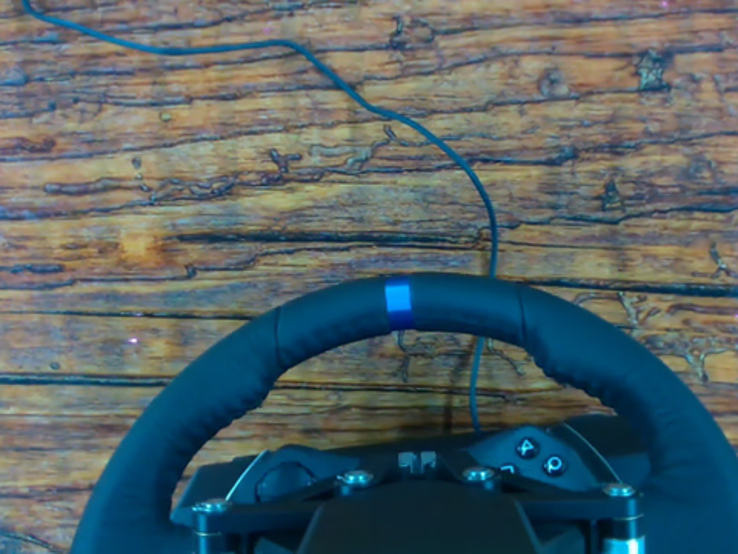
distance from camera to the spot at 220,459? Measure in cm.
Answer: about 45.0 cm
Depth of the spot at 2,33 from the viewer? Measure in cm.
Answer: about 43.3 cm
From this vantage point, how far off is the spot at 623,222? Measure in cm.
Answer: about 41.2 cm
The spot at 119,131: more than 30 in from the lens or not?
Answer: no
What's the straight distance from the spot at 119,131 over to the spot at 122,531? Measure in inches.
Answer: about 9.6 in
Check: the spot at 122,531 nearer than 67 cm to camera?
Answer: yes
